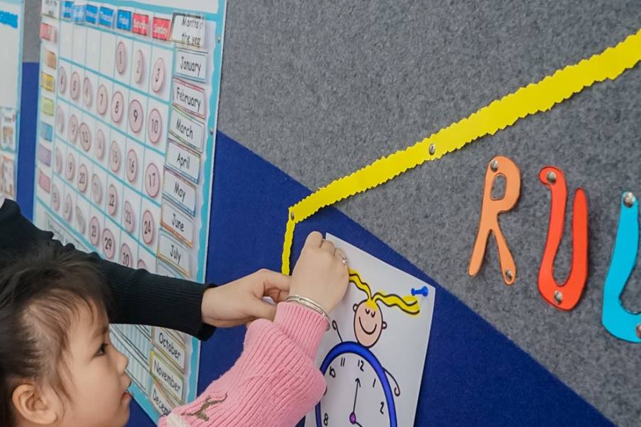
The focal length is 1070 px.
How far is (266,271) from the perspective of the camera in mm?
1092

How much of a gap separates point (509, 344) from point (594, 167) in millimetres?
160

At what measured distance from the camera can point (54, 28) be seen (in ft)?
5.97

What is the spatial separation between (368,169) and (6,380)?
38 cm

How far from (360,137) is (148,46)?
0.53 metres

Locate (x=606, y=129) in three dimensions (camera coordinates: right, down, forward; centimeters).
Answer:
(18, -5, 73)

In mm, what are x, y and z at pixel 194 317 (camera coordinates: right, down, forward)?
(-134, 111, 1141)

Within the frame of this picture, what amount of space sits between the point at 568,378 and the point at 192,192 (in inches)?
26.4

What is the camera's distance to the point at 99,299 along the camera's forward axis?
98 centimetres

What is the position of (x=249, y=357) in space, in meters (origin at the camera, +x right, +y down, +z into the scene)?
(-0.06, 0.12, 0.92)

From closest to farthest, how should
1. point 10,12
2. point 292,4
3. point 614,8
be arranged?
1. point 614,8
2. point 292,4
3. point 10,12

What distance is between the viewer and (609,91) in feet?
2.36

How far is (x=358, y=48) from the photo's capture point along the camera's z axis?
993 millimetres

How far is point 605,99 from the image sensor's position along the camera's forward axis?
0.72 metres

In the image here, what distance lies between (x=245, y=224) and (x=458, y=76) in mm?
427

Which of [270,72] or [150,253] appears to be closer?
[270,72]

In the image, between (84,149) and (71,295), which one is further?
(84,149)

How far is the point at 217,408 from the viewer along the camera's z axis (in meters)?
0.89

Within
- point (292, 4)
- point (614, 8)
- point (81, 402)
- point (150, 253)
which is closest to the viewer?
point (614, 8)

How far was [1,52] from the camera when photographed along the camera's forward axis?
2204 mm

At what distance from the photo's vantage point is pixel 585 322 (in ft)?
2.46

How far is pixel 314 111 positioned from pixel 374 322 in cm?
22

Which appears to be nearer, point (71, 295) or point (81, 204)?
point (71, 295)
